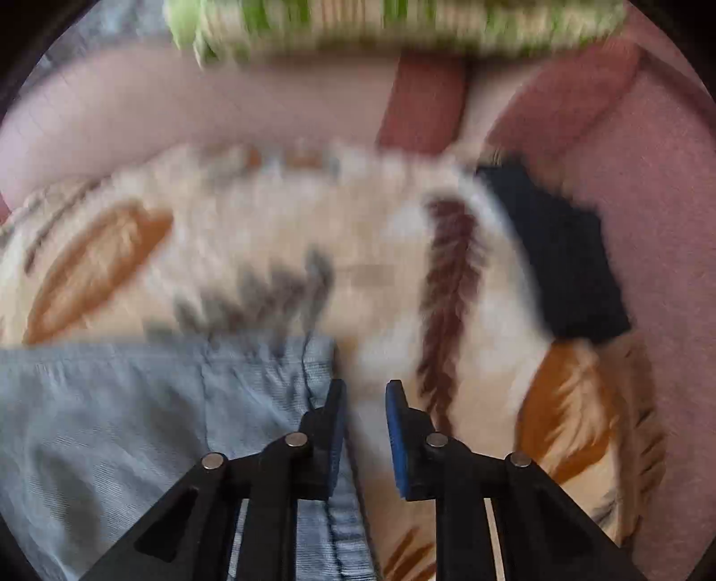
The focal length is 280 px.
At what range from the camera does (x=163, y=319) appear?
0.128m

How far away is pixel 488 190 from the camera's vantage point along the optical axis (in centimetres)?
23.5

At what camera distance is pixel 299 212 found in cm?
18.2

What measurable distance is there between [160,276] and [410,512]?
19.9 centimetres

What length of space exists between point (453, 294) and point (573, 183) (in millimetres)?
286

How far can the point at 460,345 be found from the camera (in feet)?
0.533

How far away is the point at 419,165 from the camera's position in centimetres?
24.8

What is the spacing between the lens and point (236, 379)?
12.1 centimetres

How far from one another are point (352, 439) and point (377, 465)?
18mm

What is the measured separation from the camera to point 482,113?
0.238 metres

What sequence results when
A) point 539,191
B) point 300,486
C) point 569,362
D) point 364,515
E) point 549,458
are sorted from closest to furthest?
point 300,486, point 364,515, point 549,458, point 569,362, point 539,191

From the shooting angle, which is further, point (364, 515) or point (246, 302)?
point (246, 302)

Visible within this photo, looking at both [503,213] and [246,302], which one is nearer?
[246,302]

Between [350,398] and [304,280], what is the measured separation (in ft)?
0.234

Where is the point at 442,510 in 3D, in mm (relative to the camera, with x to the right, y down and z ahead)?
(20, 48, 53)

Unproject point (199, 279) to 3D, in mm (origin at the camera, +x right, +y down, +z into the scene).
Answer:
(-98, -21, 144)

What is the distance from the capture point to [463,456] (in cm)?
6.8
